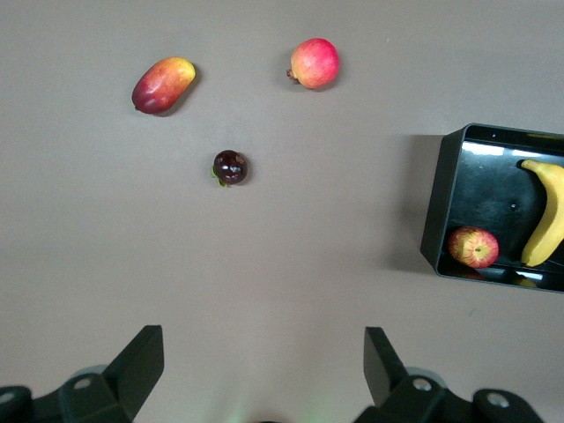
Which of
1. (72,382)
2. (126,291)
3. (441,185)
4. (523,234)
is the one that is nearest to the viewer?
(72,382)

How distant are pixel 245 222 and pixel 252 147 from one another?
0.463 feet

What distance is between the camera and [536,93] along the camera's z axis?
589 millimetres

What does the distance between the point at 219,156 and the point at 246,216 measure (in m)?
0.126

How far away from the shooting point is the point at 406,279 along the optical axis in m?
0.654

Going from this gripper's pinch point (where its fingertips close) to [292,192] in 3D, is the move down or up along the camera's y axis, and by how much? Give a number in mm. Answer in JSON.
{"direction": "up", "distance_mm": 105}

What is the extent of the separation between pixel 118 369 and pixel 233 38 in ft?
2.000

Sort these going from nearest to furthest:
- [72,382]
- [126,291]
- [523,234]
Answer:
[72,382]
[523,234]
[126,291]

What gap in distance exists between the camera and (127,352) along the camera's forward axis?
0.124 meters

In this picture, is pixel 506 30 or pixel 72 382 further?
pixel 506 30

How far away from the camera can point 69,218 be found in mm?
671

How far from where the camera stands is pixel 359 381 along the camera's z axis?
693mm

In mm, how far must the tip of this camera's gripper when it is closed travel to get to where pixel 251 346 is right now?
571

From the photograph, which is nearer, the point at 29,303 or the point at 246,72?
the point at 246,72

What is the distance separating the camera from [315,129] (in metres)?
0.617

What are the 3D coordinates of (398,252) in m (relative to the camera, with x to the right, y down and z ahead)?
(0.216, 0.070, 0.646)

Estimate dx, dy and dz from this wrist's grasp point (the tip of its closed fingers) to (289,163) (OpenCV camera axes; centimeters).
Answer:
(1.9, -15.8, 46.5)

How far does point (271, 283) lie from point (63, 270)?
1.395 feet

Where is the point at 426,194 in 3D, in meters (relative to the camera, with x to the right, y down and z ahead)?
(0.262, -0.039, 0.627)

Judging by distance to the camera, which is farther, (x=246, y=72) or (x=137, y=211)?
(x=137, y=211)

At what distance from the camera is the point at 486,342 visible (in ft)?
2.182

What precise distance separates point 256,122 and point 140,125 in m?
0.217

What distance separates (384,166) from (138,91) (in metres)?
0.449

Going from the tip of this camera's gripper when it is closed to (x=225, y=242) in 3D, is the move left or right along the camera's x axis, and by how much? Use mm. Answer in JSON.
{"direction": "left", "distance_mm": 105}

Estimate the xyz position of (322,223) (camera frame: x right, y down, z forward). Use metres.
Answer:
(0.072, 0.015, 0.644)

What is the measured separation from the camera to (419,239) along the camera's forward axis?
641mm

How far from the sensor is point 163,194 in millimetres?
653
